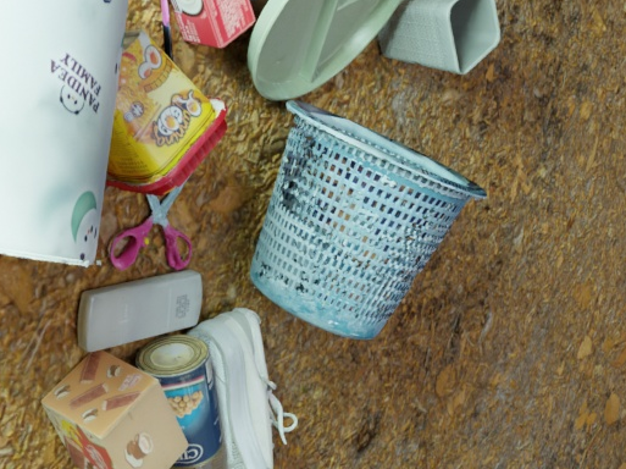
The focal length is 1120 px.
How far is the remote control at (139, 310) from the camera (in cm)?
110.4
